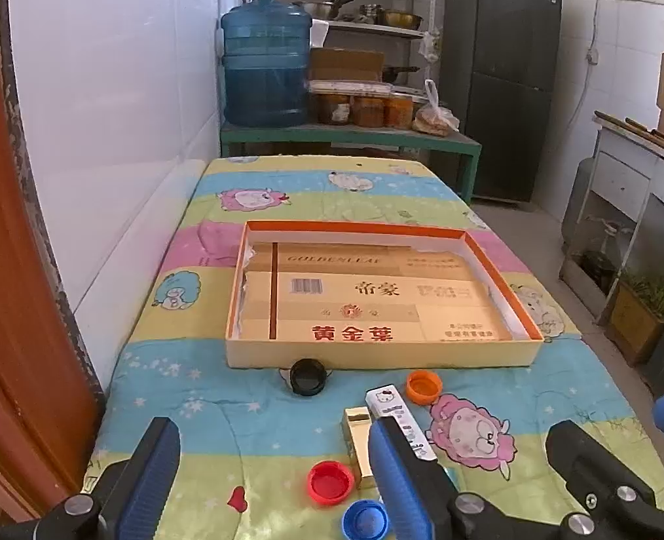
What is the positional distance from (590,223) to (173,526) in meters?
1.777

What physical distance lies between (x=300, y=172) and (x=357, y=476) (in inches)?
25.56

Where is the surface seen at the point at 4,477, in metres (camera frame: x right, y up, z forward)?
(-0.237, -0.147, 0.191)

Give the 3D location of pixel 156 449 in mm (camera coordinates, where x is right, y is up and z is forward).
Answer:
(-46, -47, 91)

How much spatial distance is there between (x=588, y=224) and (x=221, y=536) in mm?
1757

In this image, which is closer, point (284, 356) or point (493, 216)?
point (284, 356)

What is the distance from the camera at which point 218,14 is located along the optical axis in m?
0.972

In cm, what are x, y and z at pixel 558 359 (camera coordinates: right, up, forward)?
(24.8, -8.7, 37.9)

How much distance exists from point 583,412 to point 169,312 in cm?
42.6

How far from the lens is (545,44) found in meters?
1.789

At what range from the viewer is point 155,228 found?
1.522 feet

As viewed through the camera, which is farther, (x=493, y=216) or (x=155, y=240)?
(x=493, y=216)

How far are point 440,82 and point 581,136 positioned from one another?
89.4cm

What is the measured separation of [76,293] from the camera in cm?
26.1

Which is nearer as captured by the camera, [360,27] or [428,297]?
[428,297]

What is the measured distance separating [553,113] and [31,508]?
2783 mm

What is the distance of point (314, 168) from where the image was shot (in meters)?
0.825

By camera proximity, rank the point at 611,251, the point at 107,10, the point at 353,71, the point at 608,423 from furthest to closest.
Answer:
the point at 611,251 → the point at 353,71 → the point at 608,423 → the point at 107,10

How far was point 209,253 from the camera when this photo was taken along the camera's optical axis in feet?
1.611

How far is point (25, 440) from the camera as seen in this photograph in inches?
7.33

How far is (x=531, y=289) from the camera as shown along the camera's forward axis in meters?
0.493

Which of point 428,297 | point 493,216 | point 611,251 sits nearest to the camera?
point 428,297

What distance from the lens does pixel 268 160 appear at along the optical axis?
865 mm
